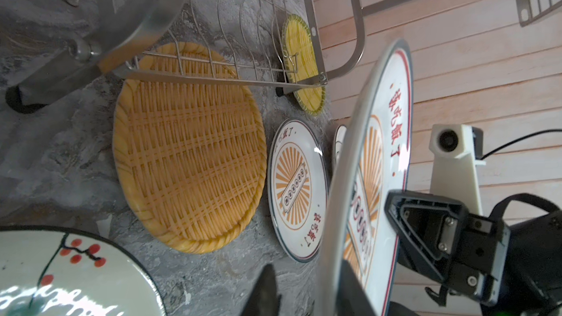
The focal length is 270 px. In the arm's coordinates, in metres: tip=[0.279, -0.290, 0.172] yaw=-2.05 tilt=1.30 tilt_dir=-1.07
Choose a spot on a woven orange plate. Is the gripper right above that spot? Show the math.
Woven orange plate: at (187, 149)
Where the gripper would land: (67, 278)
Gap right in the picture ≈ 0.064 m
Gap up in the picture ≈ 0.094 m
Picture right, in the arm's axes = (cos(yaw), sin(yaw)) = (cos(-2.05), sin(-2.05)) = (-0.461, -0.887)
Picture up, in the arm's axes = (-sin(yaw), cos(yaw)) = (0.887, -0.461)
Move = gap right × picture right + gap up × picture up = 0.064 × (-0.461, -0.887) + 0.094 × (0.887, -0.461) = (0.054, -0.100) m
New position = tip + move = (0.279, -0.290) + (0.054, -0.100) = (0.333, -0.390) m
Length of the move = √(0.054² + (-0.100)²) = 0.114 m
Lined up (within 0.02 m)? 0.114 ≥ 0.02, so no
